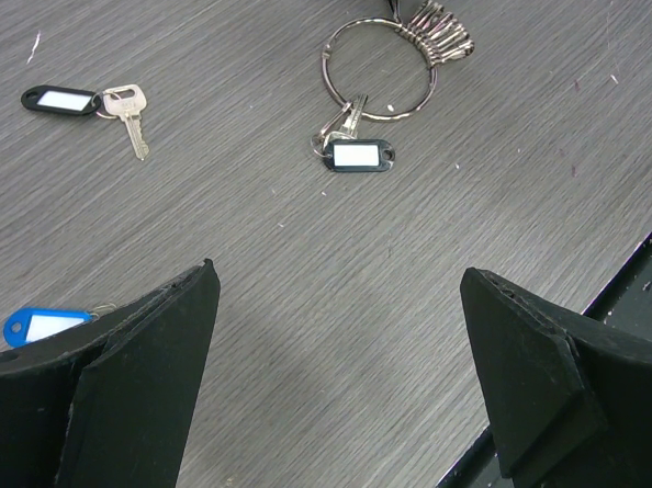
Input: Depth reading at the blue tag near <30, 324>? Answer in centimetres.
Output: Around 23.3 centimeters
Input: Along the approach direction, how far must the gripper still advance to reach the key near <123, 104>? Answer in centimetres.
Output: Around 15.6 centimeters
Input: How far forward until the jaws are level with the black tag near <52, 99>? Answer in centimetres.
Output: Around 15.0 centimeters
